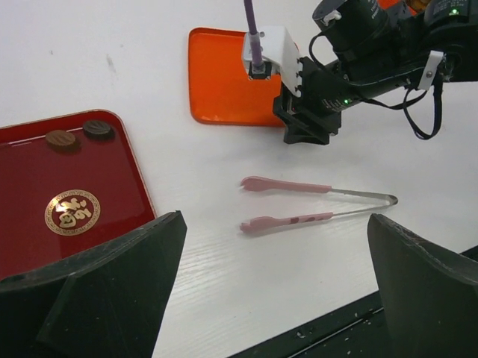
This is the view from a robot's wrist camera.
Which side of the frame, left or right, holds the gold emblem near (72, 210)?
left

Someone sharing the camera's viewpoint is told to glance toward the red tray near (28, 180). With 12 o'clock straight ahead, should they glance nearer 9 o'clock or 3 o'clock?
9 o'clock

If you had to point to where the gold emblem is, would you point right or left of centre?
left

